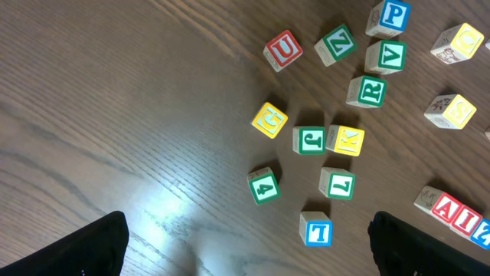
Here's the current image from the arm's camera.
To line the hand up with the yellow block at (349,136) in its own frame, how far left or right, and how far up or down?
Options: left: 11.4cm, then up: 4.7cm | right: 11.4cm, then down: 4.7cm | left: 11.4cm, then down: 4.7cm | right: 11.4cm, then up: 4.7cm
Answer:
right: 11.4cm, then down: 4.7cm
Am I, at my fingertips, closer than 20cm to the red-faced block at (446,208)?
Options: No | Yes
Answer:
No
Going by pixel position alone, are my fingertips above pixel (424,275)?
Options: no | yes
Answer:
yes
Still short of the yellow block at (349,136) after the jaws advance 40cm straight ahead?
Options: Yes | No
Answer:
No
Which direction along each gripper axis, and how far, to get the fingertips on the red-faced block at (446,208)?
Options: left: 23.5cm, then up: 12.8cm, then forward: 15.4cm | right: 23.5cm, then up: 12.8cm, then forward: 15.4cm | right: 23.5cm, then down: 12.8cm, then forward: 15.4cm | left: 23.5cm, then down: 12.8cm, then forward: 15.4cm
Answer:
right: 23.5cm, then down: 12.8cm, then forward: 15.4cm
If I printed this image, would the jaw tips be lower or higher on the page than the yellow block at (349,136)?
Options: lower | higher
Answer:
lower
